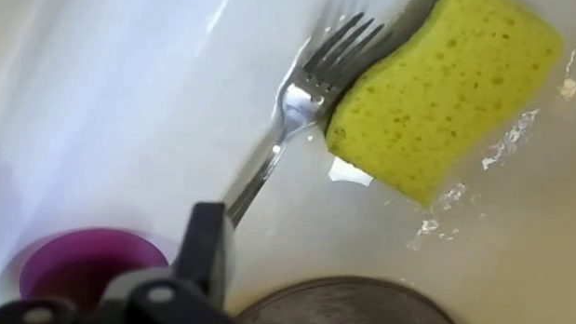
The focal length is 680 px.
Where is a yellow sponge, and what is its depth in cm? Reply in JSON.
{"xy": [435, 96], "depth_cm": 35.5}
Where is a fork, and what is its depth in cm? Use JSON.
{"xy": [324, 75], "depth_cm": 36.1}
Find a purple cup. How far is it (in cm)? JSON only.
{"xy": [80, 259], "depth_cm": 38.8}
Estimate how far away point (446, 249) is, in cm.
41.9
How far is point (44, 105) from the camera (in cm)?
35.4
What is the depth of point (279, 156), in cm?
38.2
